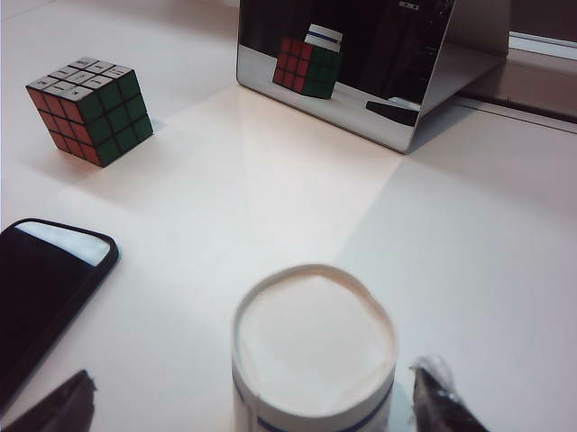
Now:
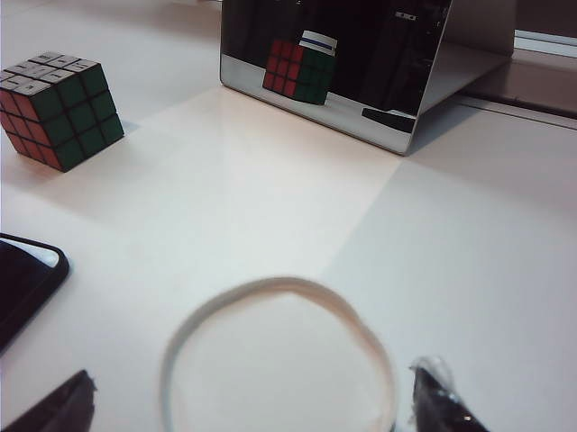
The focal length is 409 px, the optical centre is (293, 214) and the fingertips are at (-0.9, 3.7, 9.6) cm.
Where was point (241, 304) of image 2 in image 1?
[282, 285]
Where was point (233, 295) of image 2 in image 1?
[276, 278]
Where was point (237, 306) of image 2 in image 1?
[280, 286]
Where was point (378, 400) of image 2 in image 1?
[382, 350]
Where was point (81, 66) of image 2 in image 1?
[117, 72]
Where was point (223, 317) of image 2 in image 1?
[270, 295]
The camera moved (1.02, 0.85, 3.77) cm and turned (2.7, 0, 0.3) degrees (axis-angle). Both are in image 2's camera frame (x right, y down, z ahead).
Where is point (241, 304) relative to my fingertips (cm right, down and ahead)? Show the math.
Same point in image 1: (282, 285)
Lens distortion: small
Corrected for the turn = (282, 285) rotated by (-2.7, 0, -0.3) degrees = (282, 305)
Disparity in x = 282 - 241 = 41 px
Pixels from centre = 282 - 293 = -11 px
Depth = (focal length * move right - pixels from centre * move ahead) / disparity = (409 * 1.02 - (-11) * 3.77) / 41 = (417.18 - (-41.47)) / 41 = 458.65 / 41 = 11.2 cm
Right of the camera = (x - centre x) * depth / focal length = (241 - 293) * 11.2 / 409 = -1.4 cm
Down from the camera = (y - centre y) * depth / focal length = (304 - 214) * 11.2 / 409 = 2.5 cm
Offset = (right, down, depth) - fingertips = (-1.4, 2.5, 11.2) - (-0.9, 3.7, 9.6) = (-0.5, -1.2, 1.6) cm
Would the fingertips close on that exact spot? no
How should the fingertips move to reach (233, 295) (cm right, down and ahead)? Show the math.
Same point in image 1: (276, 278)
Lens distortion: small
Corrected for the turn = (276, 278) rotated by (-2.7, 0, -0.3) degrees = (276, 298)
Disparity in x = 276 - 233 = 43 px
Pixels from centre = 276 - 293 = -17 px
Depth = (focal length * move right - pixels from centre * move ahead) / disparity = (409 * 1.02 - (-17) * 3.77) / 43 = (417.18 - (-64.09)) / 43 = 481.27 / 43 = 11.2 cm
Right of the camera = (x - centre x) * depth / focal length = (233 - 293) * 11.2 / 409 = -1.6 cm
Down from the camera = (y - centre y) * depth / focal length = (295 - 214) * 11.2 / 409 = 2.2 cm
Offset = (right, down, depth) - fingertips = (-1.6, 2.2, 11.2) - (-0.9, 3.7, 9.6) = (-0.7, -1.5, 1.6) cm
Would the fingertips close on that exact spot? no
